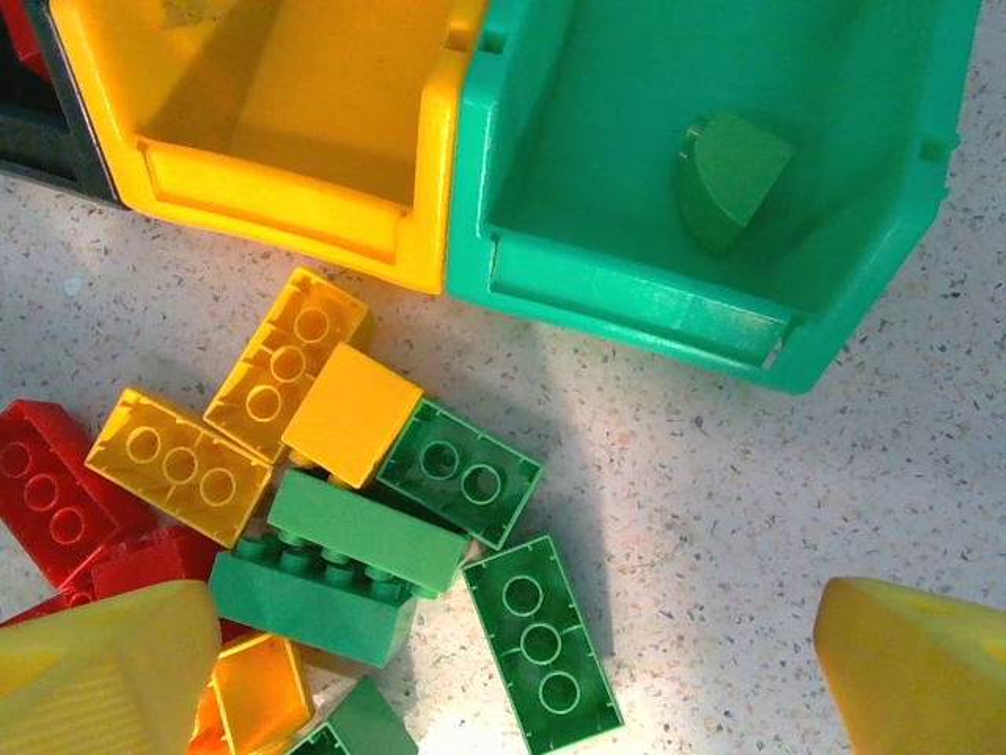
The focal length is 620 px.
From the viewpoint of this photo, the yellow brick at (354, 412) is 201 mm away.
The yellow bin at (291, 125) and the small green brick at (389, 541) differ in depth, and the closer of them is the small green brick.
The small green brick at (389, 541) has a width of 19 mm.
Based on the photo, the length of the small green brick at (389, 541) is estimated at 63 mm.
The width of the yellow brick at (354, 412) is 32 mm.
Straight-line distance, the yellow bin at (291, 125) to the yellow brick at (354, 412): 126 mm.
